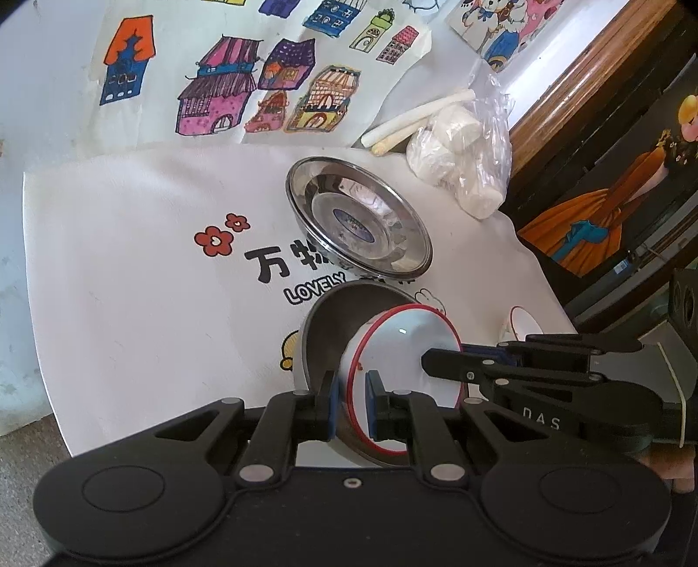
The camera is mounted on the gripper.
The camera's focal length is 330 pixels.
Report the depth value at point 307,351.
Roughly 16.6 centimetres from the viewpoint.
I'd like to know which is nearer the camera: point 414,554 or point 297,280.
Point 414,554 sits closer.
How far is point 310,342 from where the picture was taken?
Looks like 17.1 centimetres.
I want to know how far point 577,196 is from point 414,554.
112.4 centimetres
